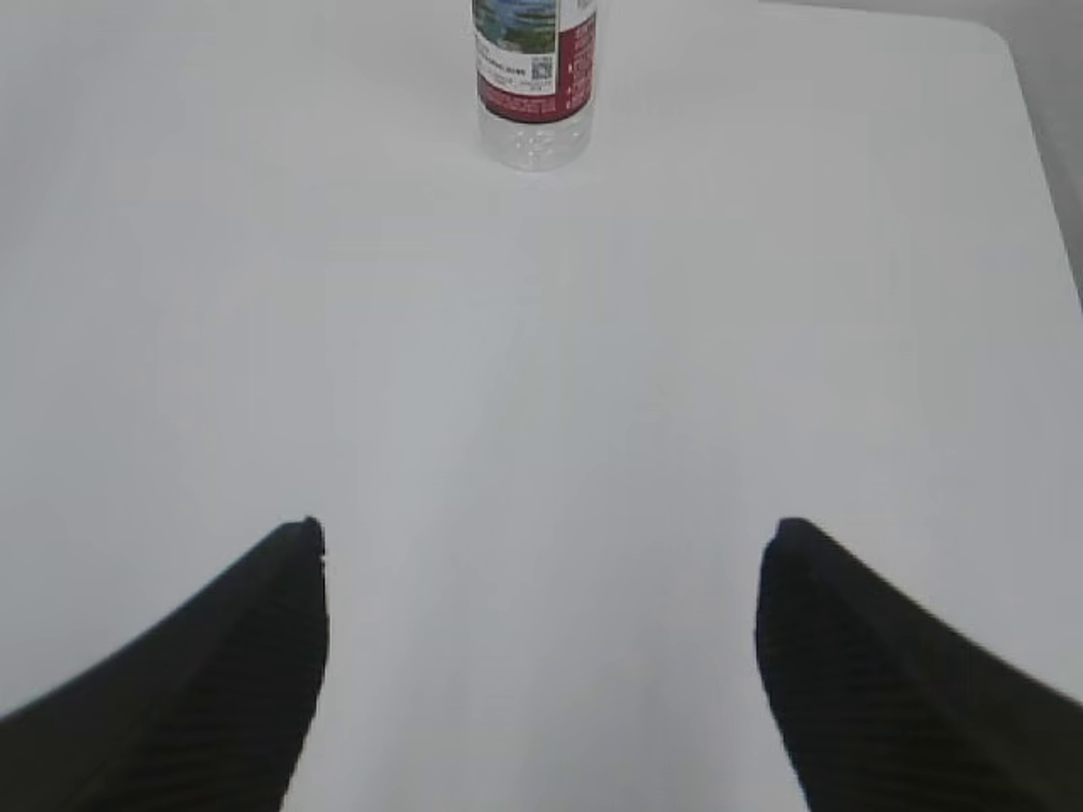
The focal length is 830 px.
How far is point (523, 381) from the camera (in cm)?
38.9
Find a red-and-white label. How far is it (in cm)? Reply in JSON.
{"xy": [535, 43], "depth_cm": 39.9}
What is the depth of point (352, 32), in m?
0.538
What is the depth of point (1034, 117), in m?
0.625
